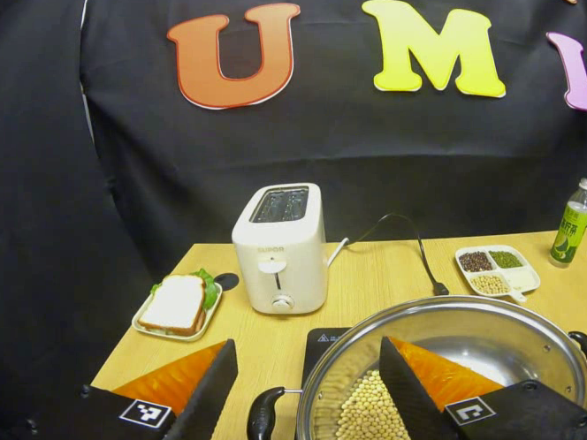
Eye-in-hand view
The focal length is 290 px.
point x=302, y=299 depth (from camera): 39.3 cm.
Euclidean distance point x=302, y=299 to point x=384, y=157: 38.8 cm.
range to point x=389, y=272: 48.9 cm.
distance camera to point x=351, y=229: 65.2 cm.
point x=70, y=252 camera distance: 52.5 cm.
